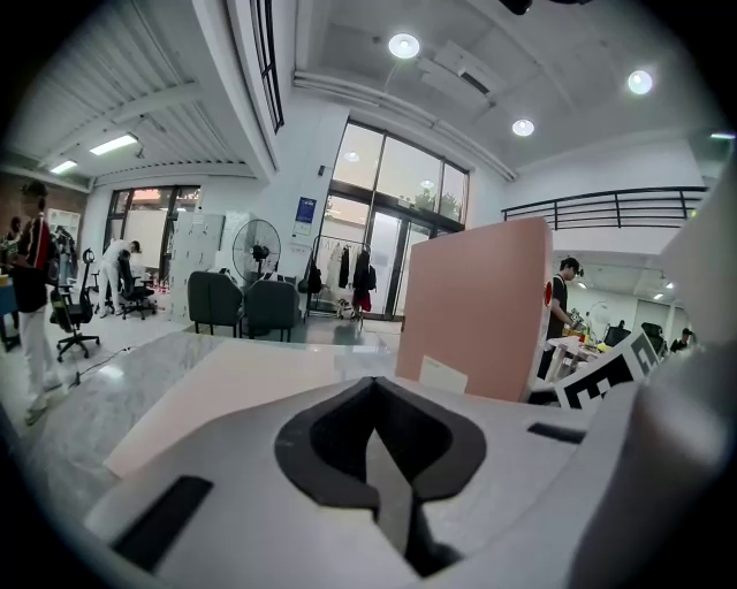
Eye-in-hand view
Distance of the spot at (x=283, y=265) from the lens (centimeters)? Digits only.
284.6

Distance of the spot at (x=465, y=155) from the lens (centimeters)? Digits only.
360.1

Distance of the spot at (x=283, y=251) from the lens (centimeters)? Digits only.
281.4

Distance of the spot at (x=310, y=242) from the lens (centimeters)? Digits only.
294.9

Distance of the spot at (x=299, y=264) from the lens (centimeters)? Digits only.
293.7

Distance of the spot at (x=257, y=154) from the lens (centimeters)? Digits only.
175.1

